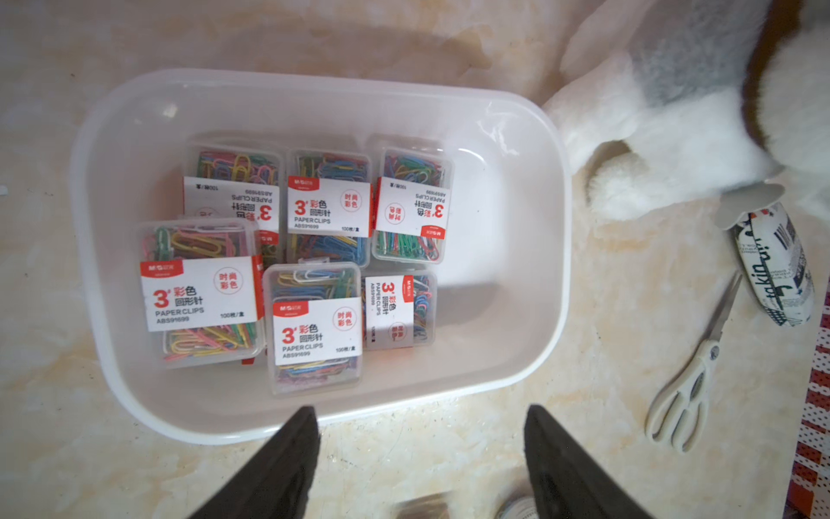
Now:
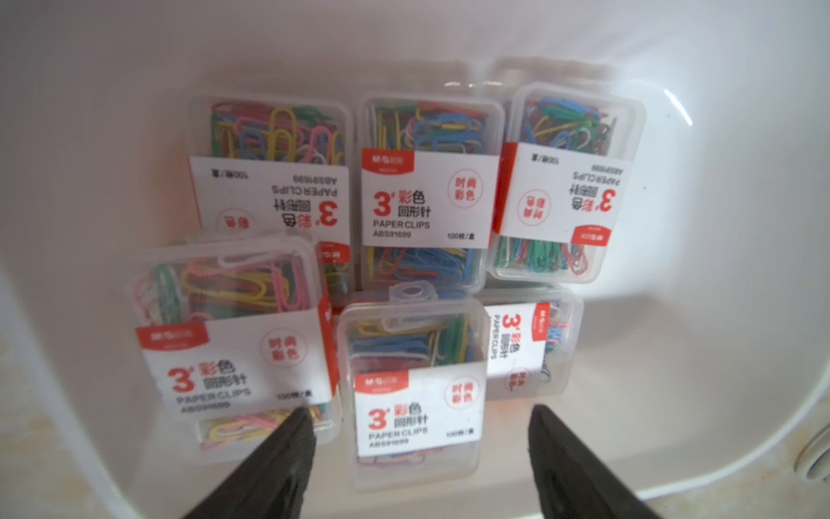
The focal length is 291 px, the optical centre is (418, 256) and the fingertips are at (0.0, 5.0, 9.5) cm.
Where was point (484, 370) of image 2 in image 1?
[360, 305]
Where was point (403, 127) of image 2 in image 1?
[316, 168]
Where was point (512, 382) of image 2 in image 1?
[393, 334]
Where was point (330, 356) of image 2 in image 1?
[257, 291]
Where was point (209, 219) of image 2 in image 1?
[190, 212]
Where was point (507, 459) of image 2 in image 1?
[384, 378]
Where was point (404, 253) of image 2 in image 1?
[315, 241]
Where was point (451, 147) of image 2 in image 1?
[344, 178]
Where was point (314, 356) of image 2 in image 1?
[247, 287]
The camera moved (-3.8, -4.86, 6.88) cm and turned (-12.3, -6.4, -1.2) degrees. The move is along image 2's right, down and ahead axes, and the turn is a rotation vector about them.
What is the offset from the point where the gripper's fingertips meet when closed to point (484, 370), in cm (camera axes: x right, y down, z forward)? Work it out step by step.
Same point in image 1: (360, 305)
Lens distortion: small
Without the rotation = (360, 305) rotated by (12.3, 6.4, 1.2) degrees = (393, 241)
Shift in y = 241 - 370 = -129 px
Pixels from centre = 241 - 256 = -15 px
Depth = (focal length * move down - pixels from centre * move ahead) / shift = (291 * (-4.86) - (-15) * 6.88) / (-129) = (-1414.26 - (-103.2)) / (-129) = -1311.06 / (-129) = 10.2 cm
Right of the camera ~ 2.3 cm
Down from the camera ~ 3.7 cm
From the fingertips = (right, down, depth) - fingertips = (2.3, 3.7, 10.2) - (0.0, 5.0, 9.5) = (2.3, -1.3, 0.7) cm
Would closing now pinch that exact spot? maybe
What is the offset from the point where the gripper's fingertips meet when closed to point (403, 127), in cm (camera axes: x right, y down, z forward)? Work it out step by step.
Same point in image 1: (316, 168)
Lens distortion: small
Without the rotation = (316, 168) rotated by (12.3, 6.4, 1.2) degrees = (346, 96)
Shift in x = 346 - 403 = -57 px
Pixels from centre = 346 - 418 = -72 px
Depth = (focal length * move right - pixels from centre * move ahead) / shift = (291 * (-3.8) - (-72) * 6.88) / (-57) = (-1105.8 - (-495.36)) / (-57) = -610.44 / (-57) = 10.7 cm
Right of the camera ~ -0.5 cm
Down from the camera ~ -4.5 cm
From the fingertips = (right, down, depth) - fingertips = (-0.5, -4.5, 10.7) - (0.0, 5.0, 9.5) = (-0.5, -9.5, 1.2) cm
Would closing now pinch that exact spot? no
